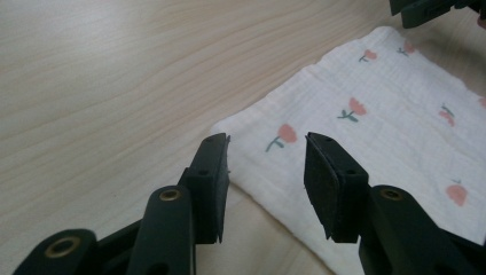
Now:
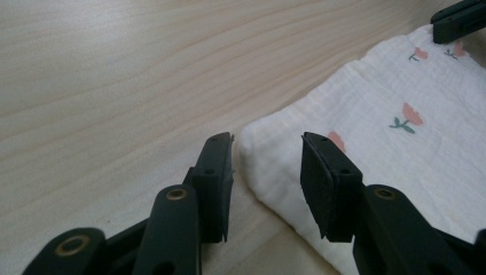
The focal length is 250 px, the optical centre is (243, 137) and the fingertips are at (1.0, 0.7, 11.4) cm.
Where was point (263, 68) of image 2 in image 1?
[231, 77]
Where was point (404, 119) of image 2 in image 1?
[349, 111]
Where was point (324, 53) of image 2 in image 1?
[284, 60]
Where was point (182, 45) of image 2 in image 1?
[165, 63]
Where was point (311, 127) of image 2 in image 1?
[267, 122]
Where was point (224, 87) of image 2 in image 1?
[199, 95]
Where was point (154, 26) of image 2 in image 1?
[142, 51]
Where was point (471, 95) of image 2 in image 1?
[416, 87]
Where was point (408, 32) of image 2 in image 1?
[362, 36]
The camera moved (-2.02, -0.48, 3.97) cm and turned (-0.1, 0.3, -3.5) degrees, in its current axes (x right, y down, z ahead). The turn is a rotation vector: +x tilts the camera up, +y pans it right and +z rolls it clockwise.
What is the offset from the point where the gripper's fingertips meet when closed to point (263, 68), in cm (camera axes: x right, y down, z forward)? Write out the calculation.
Same point in image 1: (231, 77)
Lens distortion: small
With the camera's turn undone = (231, 77) rotated by (0.1, -0.3, 3.5) degrees = (233, 76)
Shift in x = 233 - 263 = -30 px
Pixels from centre = 233 - 243 = -10 px
Depth = (focal length × move right - pixels from centre × move ahead) / shift = (250 × (-2.02) - (-10) × 3.97) / (-30) = (-505 - (-39.7)) / (-30) = -465.3 / (-30) = 15.5 cm
Right of the camera = (x - centre x) × depth / focal length = (263 - 243) × 15.5 / 250 = 1.2 cm
Down from the camera = (y - centre y) × depth / focal length = (68 - 137) × 15.5 / 250 = -4.3 cm
From the fingertips = (right, down, depth) - fingertips = (1.2, -4.3, 15.5) - (1.0, 0.7, 11.4) = (0.2, -5.0, 4.1) cm
Between the fingers? no
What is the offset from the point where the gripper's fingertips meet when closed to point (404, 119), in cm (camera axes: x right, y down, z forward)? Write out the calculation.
Same point in image 1: (349, 111)
Lens distortion: small
With the camera's turn undone = (349, 111) rotated by (0.1, -0.3, 3.5) degrees = (349, 117)
Shift in x = 349 - 404 = -55 px
Pixels from centre = 349 - 243 = 106 px
Depth = (focal length × move right - pixels from centre × move ahead) / shift = (250 × (-2.02) - 106 × 3.97) / (-55) = (-505 - 420.82) / (-55) = -925.82 / (-55) = 16.8 cm
Right of the camera = (x - centre x) × depth / focal length = (404 - 243) × 16.8 / 250 = 10.8 cm
Down from the camera = (y - centre y) × depth / focal length = (119 - 137) × 16.8 / 250 = -1.2 cm
From the fingertips = (right, down, depth) - fingertips = (10.8, -1.2, 16.8) - (1.0, 0.7, 11.4) = (9.8, -1.9, 5.4) cm
Between the fingers? no
